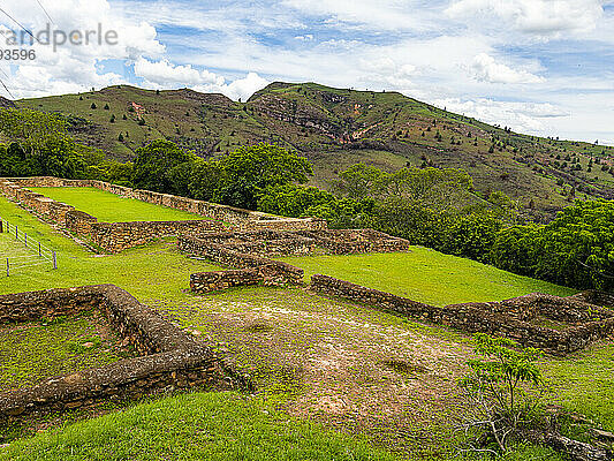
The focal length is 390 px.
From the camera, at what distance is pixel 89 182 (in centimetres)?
4029

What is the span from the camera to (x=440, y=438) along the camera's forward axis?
4.73m

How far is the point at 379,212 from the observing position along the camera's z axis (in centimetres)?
3211

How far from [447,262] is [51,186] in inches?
1470

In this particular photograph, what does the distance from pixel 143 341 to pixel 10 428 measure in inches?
92.2

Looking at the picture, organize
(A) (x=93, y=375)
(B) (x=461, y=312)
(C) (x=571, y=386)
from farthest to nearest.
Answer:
(B) (x=461, y=312) > (C) (x=571, y=386) > (A) (x=93, y=375)

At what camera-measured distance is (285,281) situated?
39.3ft

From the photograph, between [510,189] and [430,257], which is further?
[510,189]

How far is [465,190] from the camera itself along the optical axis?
51.7 meters

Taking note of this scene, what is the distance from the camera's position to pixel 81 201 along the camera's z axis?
28.4 metres

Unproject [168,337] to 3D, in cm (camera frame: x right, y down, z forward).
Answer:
(-217, 167, 614)

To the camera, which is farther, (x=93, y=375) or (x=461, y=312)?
(x=461, y=312)

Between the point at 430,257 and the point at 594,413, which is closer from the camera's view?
the point at 594,413

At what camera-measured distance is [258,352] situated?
6.87 meters

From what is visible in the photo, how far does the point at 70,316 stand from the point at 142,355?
10.3 ft

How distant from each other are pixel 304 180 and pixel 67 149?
32795mm

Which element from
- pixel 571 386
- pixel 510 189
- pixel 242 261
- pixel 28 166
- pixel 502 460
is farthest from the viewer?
pixel 510 189

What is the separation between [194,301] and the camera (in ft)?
32.2

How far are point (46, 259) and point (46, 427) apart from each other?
1032 cm

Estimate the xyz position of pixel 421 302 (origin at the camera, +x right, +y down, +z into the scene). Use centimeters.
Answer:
(296, 188, 1037)

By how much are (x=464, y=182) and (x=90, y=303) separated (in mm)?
52253

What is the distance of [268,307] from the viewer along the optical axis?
31.8ft

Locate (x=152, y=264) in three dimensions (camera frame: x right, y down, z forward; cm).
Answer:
(-547, 121, 1385)
